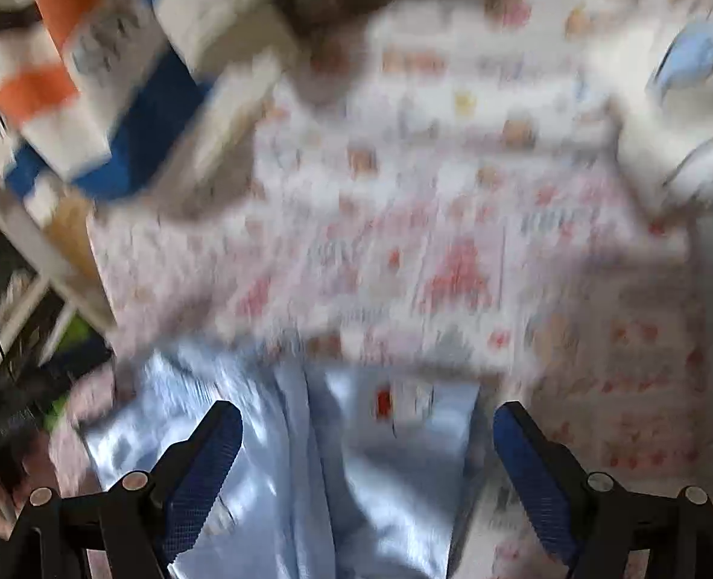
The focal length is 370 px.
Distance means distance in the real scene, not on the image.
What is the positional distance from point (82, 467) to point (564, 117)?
0.546 m

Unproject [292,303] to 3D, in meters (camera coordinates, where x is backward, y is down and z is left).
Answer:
(-0.278, 0.010, 0.048)

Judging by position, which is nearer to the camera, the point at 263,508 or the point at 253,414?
the point at 263,508

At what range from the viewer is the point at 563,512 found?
0.198ft

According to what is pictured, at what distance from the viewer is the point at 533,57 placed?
185 mm

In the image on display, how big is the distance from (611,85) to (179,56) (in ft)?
1.068

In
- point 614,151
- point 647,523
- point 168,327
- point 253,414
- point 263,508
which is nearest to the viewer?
point 647,523

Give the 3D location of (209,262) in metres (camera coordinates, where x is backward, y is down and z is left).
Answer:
(-0.421, -0.033, 0.176)

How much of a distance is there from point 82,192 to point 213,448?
37.9cm

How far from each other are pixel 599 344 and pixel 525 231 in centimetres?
9.2

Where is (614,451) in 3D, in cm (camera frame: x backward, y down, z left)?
(-10.7, 6.1, -9.9)

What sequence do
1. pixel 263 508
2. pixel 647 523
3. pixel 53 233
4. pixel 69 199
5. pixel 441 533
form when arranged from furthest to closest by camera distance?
pixel 53 233 → pixel 69 199 → pixel 263 508 → pixel 441 533 → pixel 647 523

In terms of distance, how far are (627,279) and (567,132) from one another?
11.9 cm

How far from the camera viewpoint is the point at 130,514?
5.7cm

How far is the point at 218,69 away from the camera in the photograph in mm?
193

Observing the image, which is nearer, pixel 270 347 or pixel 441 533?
pixel 441 533

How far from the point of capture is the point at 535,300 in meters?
0.174

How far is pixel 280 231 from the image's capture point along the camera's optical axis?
1.221 feet

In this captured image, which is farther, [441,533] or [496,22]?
[496,22]

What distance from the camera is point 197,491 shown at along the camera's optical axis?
77mm

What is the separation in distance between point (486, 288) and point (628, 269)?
81 millimetres

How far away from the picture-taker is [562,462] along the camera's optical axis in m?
0.073

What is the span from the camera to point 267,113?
0.924 feet
